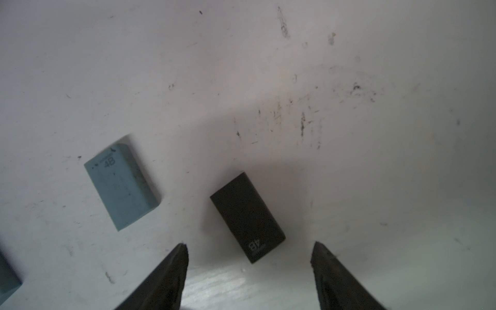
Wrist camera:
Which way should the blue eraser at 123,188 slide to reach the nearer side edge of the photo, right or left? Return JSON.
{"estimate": "left"}
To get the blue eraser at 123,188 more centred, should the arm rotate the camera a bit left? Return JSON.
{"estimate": "yes"}
